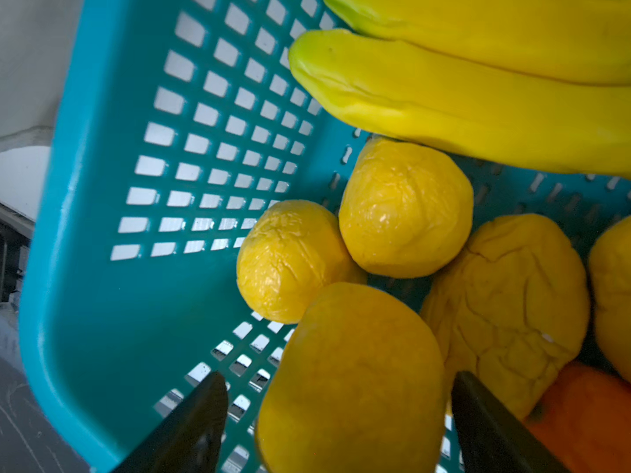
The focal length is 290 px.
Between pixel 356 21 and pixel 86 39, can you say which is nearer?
pixel 86 39

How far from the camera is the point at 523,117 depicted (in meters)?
0.10

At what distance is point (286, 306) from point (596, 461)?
0.379 ft

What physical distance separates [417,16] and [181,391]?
0.16 metres

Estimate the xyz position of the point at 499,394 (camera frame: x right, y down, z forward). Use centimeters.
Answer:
(6.7, 5.4, 10.4)

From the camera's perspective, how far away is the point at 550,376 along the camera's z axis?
10.1 centimetres

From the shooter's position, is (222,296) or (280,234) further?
(222,296)

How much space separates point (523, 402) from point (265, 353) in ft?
0.35

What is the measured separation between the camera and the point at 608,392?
3.80 inches

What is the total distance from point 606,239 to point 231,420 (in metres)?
0.15

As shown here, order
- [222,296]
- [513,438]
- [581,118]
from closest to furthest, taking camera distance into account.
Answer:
[513,438] < [581,118] < [222,296]

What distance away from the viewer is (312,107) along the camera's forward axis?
146mm

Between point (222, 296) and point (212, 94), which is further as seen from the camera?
point (222, 296)

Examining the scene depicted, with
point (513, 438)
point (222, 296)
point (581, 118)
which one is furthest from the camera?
point (222, 296)

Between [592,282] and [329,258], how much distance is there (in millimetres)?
104

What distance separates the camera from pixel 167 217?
11.9 cm

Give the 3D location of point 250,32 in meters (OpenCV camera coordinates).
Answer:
(-0.023, -0.068, 0.104)

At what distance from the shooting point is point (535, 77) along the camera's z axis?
0.330ft

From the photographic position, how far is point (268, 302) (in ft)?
0.43

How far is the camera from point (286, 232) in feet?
0.43

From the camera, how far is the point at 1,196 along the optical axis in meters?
0.28

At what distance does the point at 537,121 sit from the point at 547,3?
0.04 m

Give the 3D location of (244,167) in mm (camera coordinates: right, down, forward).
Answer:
(-31, -29, 134)
